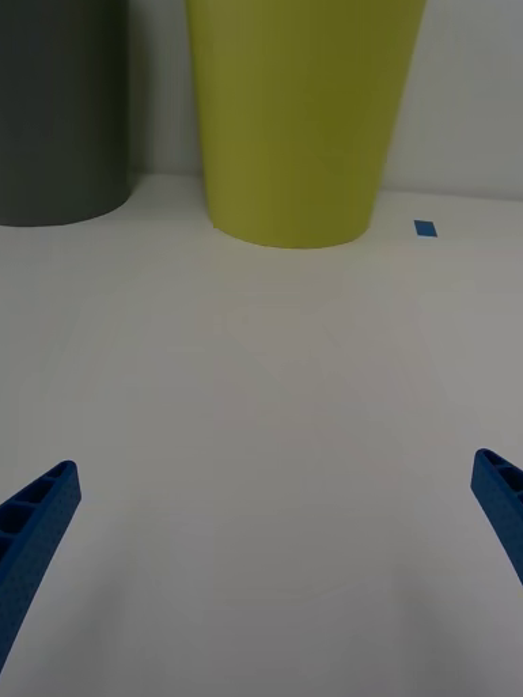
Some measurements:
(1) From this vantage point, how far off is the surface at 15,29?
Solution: 14.8 inches.
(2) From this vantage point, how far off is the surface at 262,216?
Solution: 17.3 inches.
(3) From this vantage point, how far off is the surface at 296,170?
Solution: 16.1 inches.
